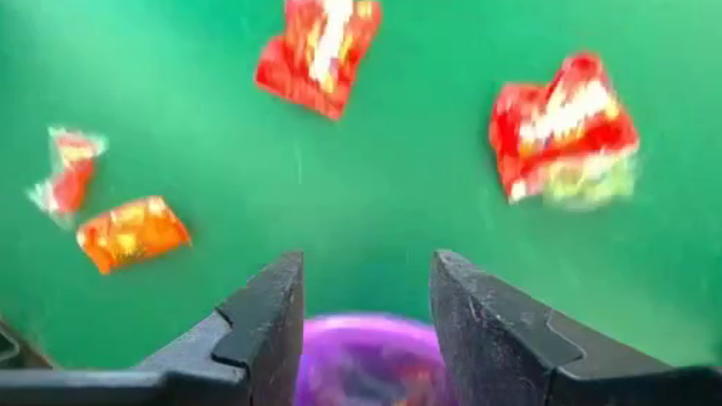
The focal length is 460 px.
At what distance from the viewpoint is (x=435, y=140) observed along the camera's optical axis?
308 mm

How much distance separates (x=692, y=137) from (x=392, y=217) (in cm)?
18.8

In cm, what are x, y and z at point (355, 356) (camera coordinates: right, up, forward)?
(-0.4, -9.6, 29.0)

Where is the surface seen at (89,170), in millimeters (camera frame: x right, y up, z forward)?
(-203, 25, 333)

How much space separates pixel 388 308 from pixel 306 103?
148 mm

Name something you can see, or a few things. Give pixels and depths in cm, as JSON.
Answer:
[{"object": "round purple plastic basket", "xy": [366, 386], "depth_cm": 28.9}]

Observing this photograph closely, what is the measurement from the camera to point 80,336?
12.95 inches

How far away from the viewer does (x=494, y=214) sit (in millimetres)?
301

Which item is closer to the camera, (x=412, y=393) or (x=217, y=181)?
(x=412, y=393)

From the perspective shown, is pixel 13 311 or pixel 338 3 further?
pixel 13 311

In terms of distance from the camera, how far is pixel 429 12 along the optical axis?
314mm

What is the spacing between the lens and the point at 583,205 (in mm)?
293

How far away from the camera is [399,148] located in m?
0.31

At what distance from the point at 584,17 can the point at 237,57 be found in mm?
234

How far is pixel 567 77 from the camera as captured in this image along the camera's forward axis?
29.0 centimetres

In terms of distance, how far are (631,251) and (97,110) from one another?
15.01 inches

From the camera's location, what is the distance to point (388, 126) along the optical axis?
1.025 feet

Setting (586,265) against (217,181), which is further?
(217,181)
